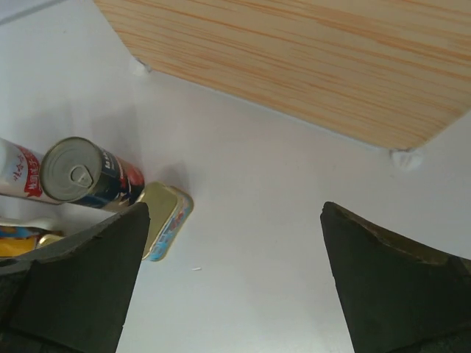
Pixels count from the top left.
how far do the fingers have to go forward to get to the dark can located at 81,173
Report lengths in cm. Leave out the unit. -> 11.7
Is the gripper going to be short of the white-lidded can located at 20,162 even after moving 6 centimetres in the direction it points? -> yes
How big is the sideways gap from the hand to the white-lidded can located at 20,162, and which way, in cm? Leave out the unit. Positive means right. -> -25.0
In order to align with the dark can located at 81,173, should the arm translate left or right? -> left
